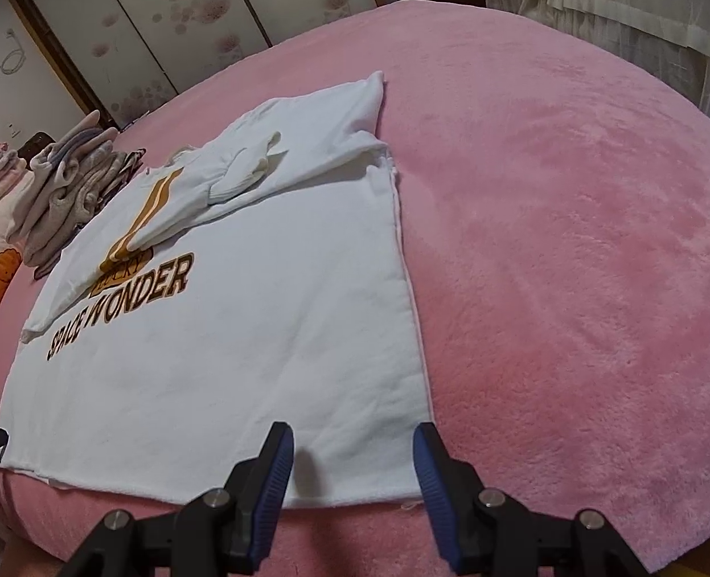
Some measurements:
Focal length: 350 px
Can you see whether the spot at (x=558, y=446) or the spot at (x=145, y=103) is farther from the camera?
the spot at (x=145, y=103)
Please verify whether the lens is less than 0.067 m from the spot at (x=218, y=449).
no
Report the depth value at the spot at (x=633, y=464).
approx. 0.082 m
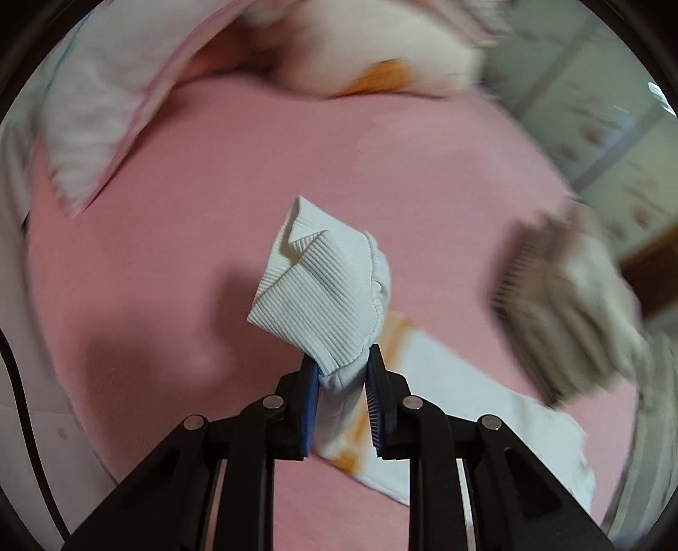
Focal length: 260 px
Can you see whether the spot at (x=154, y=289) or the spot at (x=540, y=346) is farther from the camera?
the spot at (x=540, y=346)
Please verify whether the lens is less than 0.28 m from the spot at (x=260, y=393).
yes
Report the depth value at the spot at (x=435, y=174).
approx. 0.366 m
